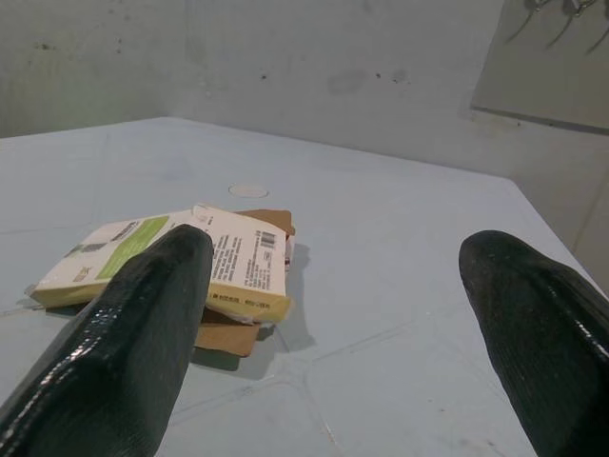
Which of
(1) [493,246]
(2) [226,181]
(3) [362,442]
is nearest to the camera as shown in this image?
(1) [493,246]

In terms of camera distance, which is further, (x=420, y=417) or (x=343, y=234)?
(x=343, y=234)

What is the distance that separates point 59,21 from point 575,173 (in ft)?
3.997

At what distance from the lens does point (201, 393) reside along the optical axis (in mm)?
193

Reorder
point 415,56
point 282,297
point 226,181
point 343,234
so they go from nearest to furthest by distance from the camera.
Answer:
1. point 282,297
2. point 343,234
3. point 226,181
4. point 415,56

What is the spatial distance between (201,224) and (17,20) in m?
1.022

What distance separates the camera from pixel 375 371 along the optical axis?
22.7 centimetres

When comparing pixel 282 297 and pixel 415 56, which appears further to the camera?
pixel 415 56

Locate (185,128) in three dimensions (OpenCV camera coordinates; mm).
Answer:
(-256, -213, 840)

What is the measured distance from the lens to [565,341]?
64 mm

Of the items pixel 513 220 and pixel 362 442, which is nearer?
pixel 362 442

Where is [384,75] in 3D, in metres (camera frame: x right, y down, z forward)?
(0.180, -0.326, 0.833)

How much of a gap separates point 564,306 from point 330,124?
843 millimetres

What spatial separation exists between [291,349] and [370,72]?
2.449 ft

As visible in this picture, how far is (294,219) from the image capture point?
424mm

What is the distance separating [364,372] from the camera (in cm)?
22.5

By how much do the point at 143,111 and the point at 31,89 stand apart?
0.324 m

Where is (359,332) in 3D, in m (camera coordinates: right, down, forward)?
(0.038, 0.072, 0.259)

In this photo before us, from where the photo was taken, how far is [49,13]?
917mm

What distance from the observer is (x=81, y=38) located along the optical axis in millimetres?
917

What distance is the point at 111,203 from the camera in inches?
15.69

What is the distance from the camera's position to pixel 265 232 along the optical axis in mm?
316

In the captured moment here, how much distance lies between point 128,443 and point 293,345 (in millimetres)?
182
